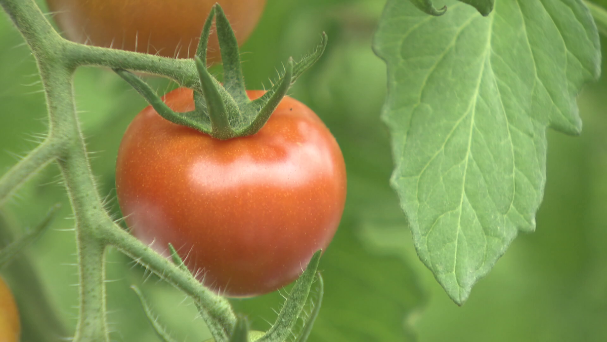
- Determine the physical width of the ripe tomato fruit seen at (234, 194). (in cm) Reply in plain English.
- I'd estimate 3.9 cm.
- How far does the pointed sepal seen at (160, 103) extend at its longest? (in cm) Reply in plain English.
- About 2.0 cm.
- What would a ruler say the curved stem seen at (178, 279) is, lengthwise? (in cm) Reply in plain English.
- around 2.8 cm
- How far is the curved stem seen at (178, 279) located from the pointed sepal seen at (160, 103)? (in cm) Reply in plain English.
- Approximately 3.1 cm.
